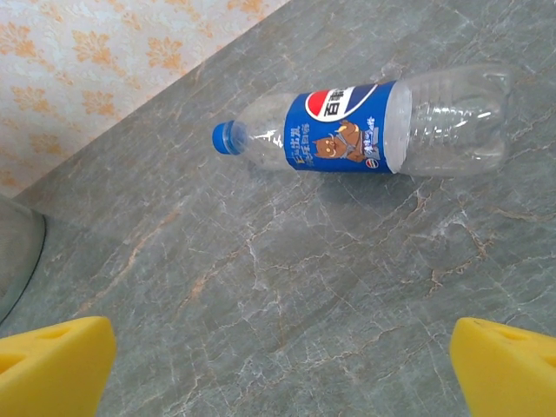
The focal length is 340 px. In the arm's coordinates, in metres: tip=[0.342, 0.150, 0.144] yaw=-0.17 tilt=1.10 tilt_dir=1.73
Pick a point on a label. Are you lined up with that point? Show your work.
Label: at (334, 126)
Going straight down, the gripper lands at: (407, 372)
Offset right in the picture ≈ -0.005 m
Offset up in the picture ≈ 0.142 m
Picture right, in the arm's axes = (cos(yaw), sin(yaw)) = (cos(-0.17), sin(-0.17)) = (0.986, -0.169)
Picture up, in the arm's axes = (-sin(yaw), cos(yaw)) = (0.169, 0.986)
Move = offset right × picture right + offset up × picture up = -0.005 × (0.986, -0.169) + 0.142 × (0.169, 0.986) = (0.019, 0.141) m
Goal = tip + move = (0.342, 0.150) + (0.019, 0.141) = (0.361, 0.291) m
Length of the move = √(0.019² + 0.141²) = 0.142 m
Lined up (within 0.02 m)? 0.142 ≥ 0.02, so no
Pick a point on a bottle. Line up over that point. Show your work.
Bottle: at (435, 123)
Going straight down, the gripper lands at: (407, 372)
Offset right in the picture ≈ 0.052 m
Offset up in the picture ≈ 0.117 m
Picture right, in the arm's axes = (cos(yaw), sin(yaw)) = (cos(-0.17), sin(-0.17)) = (0.986, -0.169)
Picture up, in the arm's axes = (-sin(yaw), cos(yaw)) = (0.169, 0.986)
Move = offset right × picture right + offset up × picture up = 0.052 × (0.986, -0.169) + 0.117 × (0.169, 0.986) = (0.071, 0.107) m
Goal = tip + move = (0.342, 0.150) + (0.071, 0.107) = (0.413, 0.257) m
Length of the move = √(0.071² + 0.107²) = 0.128 m
Lined up before the move (within 0.02 m)? 0.128 ≥ 0.02, so no
